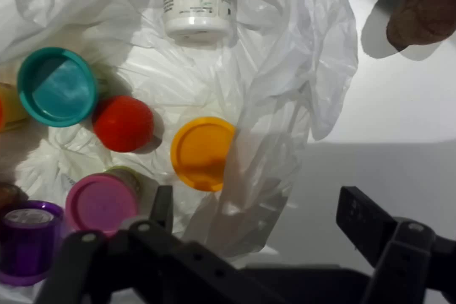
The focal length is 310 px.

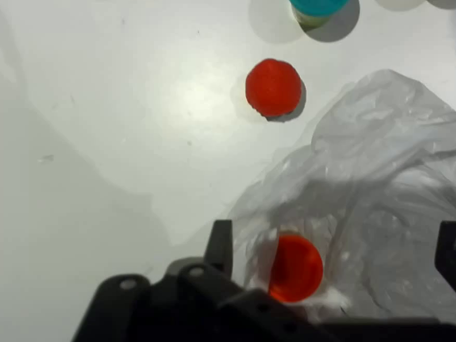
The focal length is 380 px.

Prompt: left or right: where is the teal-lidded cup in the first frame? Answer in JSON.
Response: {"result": "left"}

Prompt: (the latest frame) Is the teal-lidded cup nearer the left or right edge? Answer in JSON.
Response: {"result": "right"}

